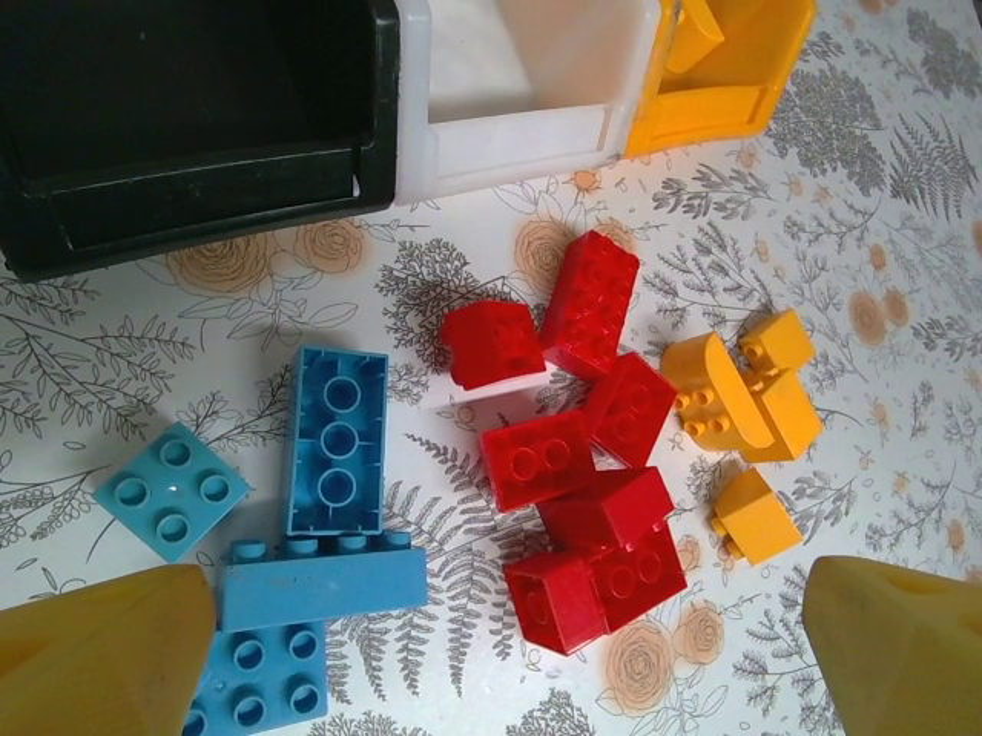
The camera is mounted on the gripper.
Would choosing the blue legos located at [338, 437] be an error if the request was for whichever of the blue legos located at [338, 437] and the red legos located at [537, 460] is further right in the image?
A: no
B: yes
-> B
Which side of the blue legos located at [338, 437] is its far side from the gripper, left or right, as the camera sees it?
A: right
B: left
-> B
